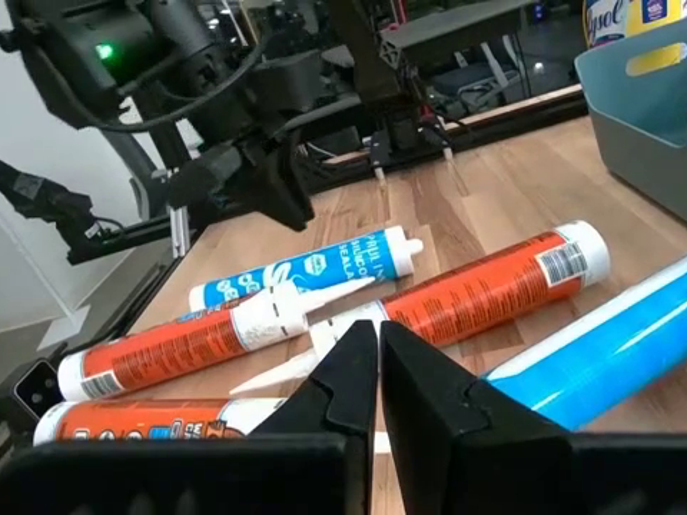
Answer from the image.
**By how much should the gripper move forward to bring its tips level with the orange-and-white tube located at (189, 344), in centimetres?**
26 cm

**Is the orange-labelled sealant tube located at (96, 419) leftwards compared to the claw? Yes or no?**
yes

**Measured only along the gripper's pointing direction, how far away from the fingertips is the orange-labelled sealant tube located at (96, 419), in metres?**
0.18 m

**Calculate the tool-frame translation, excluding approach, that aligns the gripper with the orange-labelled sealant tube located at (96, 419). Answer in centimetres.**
19 cm to the left; 17 cm down

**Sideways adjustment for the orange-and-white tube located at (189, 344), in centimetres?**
14 cm to the left

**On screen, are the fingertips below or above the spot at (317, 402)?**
above

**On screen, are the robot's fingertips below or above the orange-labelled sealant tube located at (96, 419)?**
above

